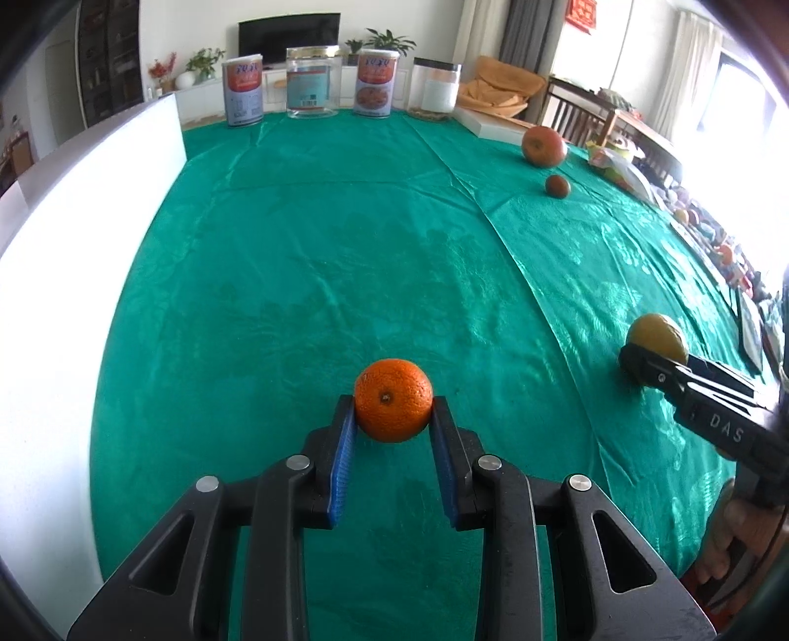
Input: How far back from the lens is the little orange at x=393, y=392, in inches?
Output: 4.2 inches
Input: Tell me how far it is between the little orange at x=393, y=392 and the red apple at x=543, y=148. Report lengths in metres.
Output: 0.415 metres
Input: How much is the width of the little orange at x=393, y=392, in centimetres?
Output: 2.8 centimetres
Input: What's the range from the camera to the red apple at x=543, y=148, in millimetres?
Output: 334 millimetres
